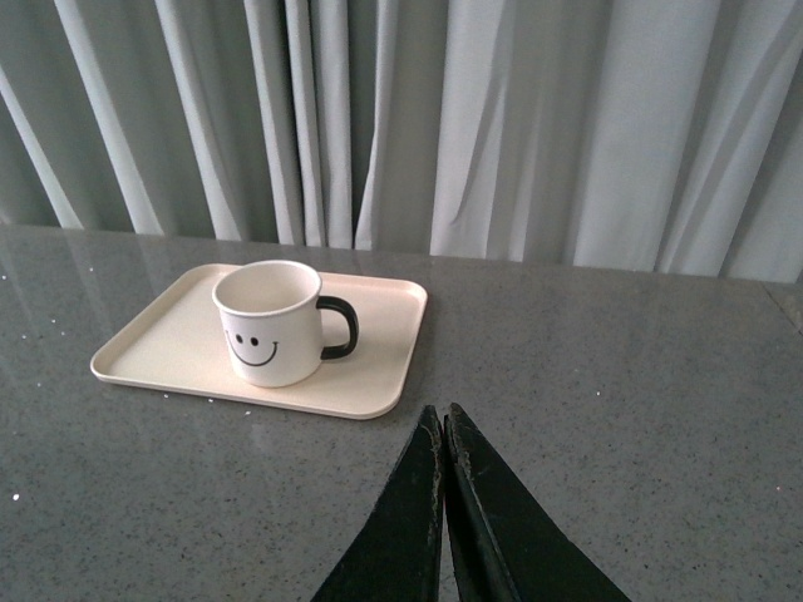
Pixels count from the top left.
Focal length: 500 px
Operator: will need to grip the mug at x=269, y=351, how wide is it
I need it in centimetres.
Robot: Roughly 11.1 cm
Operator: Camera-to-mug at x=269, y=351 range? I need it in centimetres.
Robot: Roughly 42.9 cm
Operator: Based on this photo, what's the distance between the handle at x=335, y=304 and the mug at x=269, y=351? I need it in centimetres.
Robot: Roughly 7.0 cm
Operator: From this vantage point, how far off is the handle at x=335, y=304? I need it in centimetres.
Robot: Roughly 44.4 cm
